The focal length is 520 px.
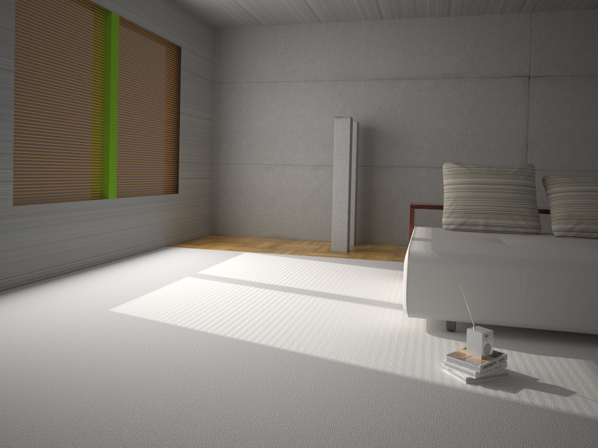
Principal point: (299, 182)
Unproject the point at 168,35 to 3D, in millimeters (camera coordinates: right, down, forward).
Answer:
(-1634, -1848, 6463)

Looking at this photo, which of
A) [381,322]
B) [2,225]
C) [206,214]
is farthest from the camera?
[206,214]

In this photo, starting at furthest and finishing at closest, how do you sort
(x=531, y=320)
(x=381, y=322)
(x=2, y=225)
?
(x=2, y=225)
(x=381, y=322)
(x=531, y=320)

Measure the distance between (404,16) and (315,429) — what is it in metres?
6.14

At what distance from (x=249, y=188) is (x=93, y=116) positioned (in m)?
2.96

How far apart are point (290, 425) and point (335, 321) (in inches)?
57.5

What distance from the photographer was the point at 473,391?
2384 millimetres

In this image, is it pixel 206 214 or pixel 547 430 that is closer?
pixel 547 430

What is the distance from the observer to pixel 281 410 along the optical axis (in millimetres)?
2153

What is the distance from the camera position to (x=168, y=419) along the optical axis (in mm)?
2051

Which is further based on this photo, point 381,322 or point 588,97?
point 588,97

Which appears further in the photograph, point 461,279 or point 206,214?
point 206,214

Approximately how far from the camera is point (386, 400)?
7.45 feet

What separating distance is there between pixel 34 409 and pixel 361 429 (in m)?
1.33

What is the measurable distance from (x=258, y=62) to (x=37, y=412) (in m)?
6.23

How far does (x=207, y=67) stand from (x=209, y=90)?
1.09ft

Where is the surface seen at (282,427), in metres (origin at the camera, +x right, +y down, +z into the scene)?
(-0.06, 0.95, 2.01)

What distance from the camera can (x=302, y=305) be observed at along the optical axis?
3.83 meters

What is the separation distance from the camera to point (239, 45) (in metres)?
7.74

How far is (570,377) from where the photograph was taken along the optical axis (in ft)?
8.49

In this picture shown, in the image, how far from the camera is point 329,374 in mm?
2544

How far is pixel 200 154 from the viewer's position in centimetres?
744

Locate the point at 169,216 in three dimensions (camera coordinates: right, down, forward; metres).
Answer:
(-1.66, 0.44, 6.63)
